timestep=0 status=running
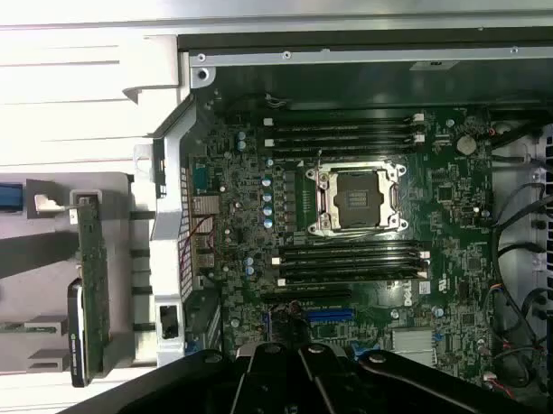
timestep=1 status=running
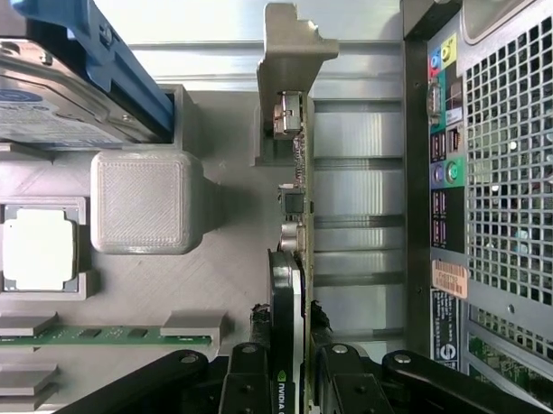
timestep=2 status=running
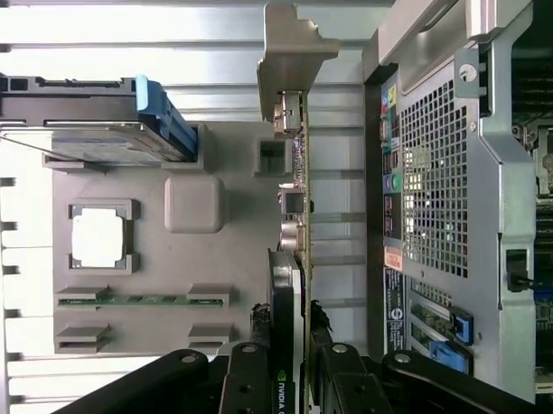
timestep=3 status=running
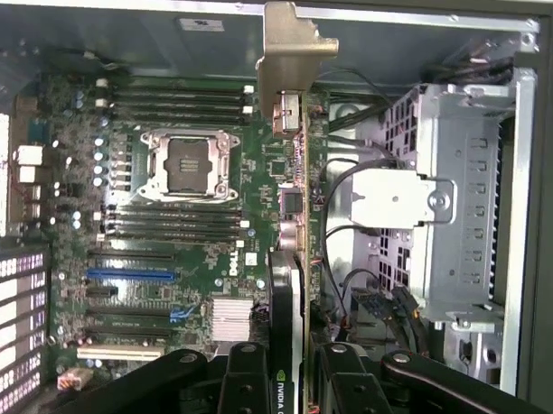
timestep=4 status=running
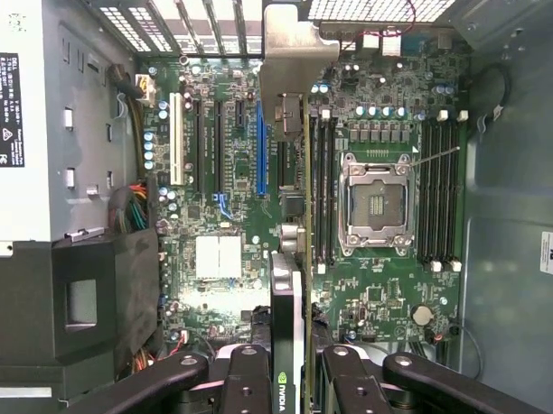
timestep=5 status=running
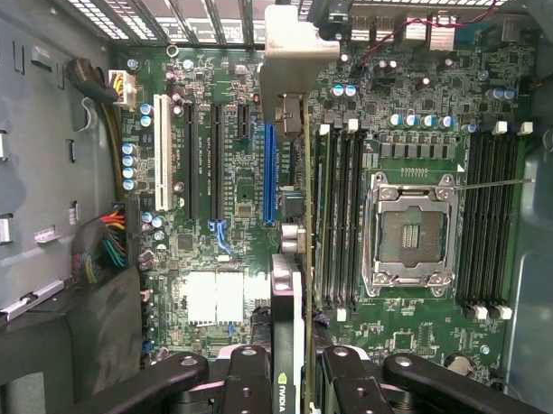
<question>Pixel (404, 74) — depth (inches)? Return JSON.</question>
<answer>{"result_in": 10.9}</answer>
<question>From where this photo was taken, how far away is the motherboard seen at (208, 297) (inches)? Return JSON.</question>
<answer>{"result_in": 11.3}</answer>
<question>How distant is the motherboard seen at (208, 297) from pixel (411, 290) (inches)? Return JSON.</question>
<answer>{"result_in": 6.6}</answer>
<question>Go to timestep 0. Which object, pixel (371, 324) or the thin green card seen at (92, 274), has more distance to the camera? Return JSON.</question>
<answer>{"result": "pixel (371, 324)"}</answer>
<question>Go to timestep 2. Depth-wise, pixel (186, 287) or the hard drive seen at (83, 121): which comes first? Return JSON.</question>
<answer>{"result": "hard drive seen at (83, 121)"}</answer>
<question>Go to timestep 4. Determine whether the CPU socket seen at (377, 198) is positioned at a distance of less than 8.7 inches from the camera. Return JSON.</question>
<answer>{"result": false}</answer>
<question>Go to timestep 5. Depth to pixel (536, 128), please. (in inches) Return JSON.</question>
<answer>{"result_in": 11.0}</answer>
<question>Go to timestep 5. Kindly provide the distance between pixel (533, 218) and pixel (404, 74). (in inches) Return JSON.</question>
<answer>{"result_in": 6.1}</answer>
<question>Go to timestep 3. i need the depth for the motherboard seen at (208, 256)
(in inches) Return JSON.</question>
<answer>{"result_in": 14.6}</answer>
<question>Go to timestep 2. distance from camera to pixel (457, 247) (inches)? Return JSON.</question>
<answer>{"result_in": 7.7}</answer>
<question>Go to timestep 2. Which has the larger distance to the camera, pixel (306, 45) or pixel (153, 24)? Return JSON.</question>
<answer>{"result": "pixel (153, 24)"}</answer>
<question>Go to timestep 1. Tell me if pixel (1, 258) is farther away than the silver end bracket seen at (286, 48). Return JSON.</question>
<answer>{"result": true}</answer>
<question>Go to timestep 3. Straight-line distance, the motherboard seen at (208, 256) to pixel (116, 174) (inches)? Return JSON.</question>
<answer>{"result_in": 5.1}</answer>
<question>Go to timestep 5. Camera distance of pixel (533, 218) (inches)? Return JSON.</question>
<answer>{"result_in": 11.1}</answer>
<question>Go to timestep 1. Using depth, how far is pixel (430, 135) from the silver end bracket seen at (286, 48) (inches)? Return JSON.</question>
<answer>{"result_in": 5.8}</answer>
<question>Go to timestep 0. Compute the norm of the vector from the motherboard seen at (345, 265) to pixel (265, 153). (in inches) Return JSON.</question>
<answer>{"result_in": 5.5}</answer>
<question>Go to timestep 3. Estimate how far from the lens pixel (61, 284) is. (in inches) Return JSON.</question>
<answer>{"result_in": 14.5}</answer>
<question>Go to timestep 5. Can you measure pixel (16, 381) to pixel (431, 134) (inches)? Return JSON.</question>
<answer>{"result_in": 12.0}</answer>
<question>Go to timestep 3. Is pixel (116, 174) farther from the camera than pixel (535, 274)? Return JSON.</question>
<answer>{"result": true}</answer>
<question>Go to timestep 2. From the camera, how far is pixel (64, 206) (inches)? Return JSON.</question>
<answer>{"result_in": 12.2}</answer>
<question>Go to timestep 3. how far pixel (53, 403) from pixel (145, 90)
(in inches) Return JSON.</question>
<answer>{"result_in": 12.2}</answer>
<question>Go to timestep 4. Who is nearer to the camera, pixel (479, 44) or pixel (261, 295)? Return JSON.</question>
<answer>{"result": "pixel (479, 44)"}</answer>
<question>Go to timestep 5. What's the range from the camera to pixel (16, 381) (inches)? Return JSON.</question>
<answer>{"result_in": 6.1}</answer>
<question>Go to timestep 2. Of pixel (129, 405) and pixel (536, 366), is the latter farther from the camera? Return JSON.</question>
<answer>{"result": true}</answer>
